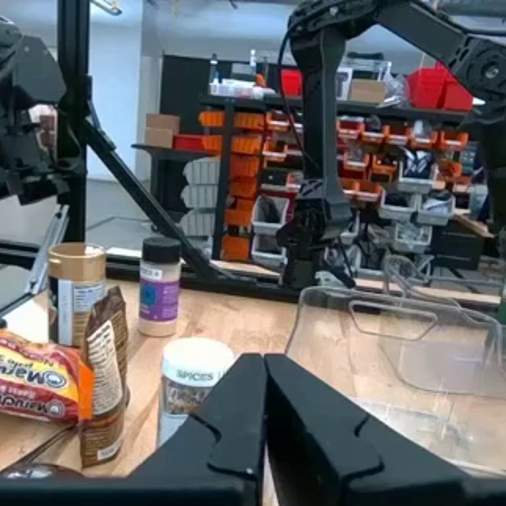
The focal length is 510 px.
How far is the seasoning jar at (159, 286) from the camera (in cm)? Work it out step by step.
Real size ≈ 11.6 cm
Opposite edges: (158, 335), (161, 238)
Size in the image = √((161 − 158)² + (335 − 238)²) = 97 px
Distance = focal length × real size ÷ size in the image = 510 × 11.6 ÷ 97 = 61.0 cm
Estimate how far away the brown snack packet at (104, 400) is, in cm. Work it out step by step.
Real size ≈ 12.8 cm
Opposite edges: (102, 463), (108, 290)
Size in the image = √((108 − 102)² + (463 − 290)²) = 173 px
Distance = focal length × real size ÷ size in the image = 510 × 12.8 ÷ 173 = 37.7 cm
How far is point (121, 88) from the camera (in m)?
4.806
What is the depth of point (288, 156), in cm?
244.7
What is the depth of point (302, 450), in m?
0.073
